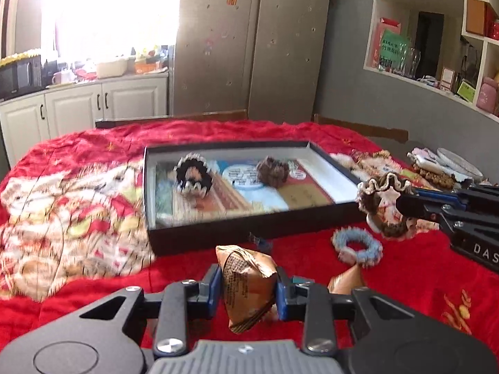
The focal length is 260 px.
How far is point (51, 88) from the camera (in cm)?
122.6
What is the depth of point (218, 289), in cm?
12.1
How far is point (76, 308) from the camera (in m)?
0.188
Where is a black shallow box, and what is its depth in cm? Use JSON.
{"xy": [215, 232], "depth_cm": 26.7}
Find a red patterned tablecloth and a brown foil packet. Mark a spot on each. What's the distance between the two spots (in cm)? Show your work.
Red patterned tablecloth: pixel (76, 301), depth: about 19.5 cm
Brown foil packet: pixel (246, 287), depth: about 12.9 cm
Gap in the image plane: about 16.8 cm
Depth gap = 19.5 - 12.9 = 6.6 cm
Total distance = sqrt(gap in the image plane^2 + depth gap^2) = sqrt(16.8^2 + 6.6^2) = 18.0 cm
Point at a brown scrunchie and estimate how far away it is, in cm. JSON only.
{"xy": [273, 171], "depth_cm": 38.4}
